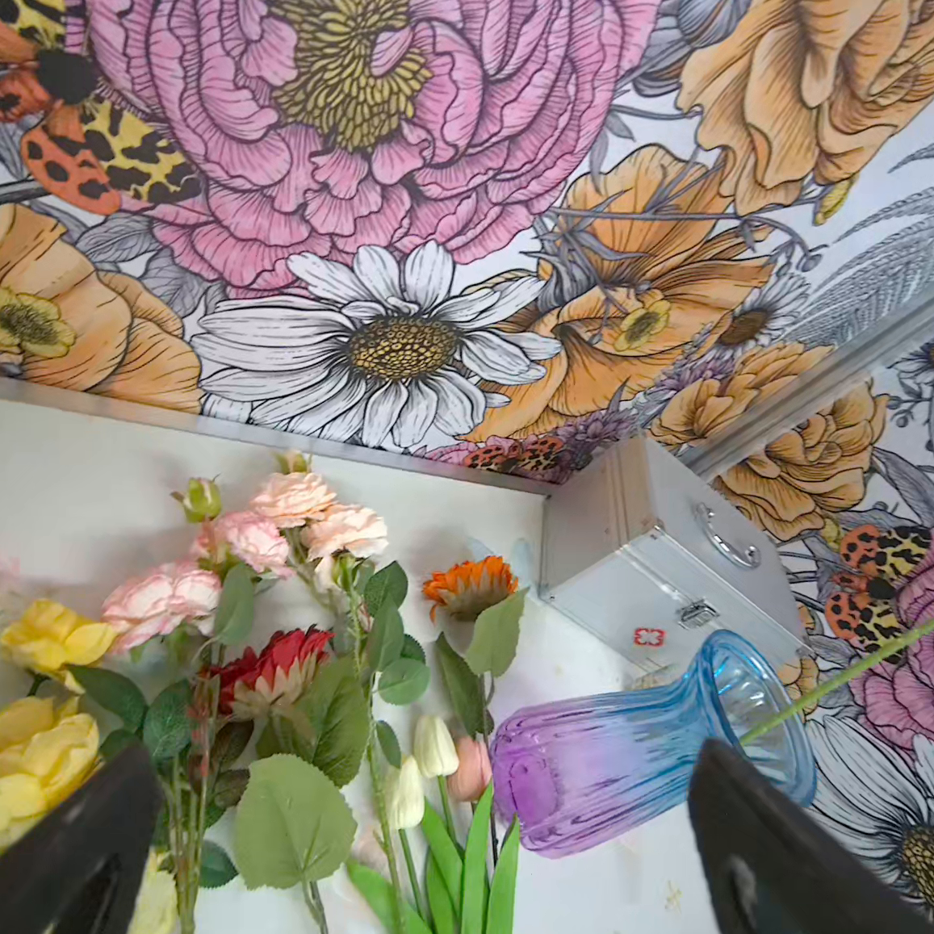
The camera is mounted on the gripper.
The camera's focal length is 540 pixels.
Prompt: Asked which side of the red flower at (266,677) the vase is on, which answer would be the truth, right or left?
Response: right

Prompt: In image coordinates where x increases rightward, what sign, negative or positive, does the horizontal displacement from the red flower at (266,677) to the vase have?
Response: positive

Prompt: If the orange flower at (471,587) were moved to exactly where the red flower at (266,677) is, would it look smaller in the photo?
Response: no

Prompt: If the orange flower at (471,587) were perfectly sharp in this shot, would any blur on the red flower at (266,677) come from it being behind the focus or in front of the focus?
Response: in front of the focus

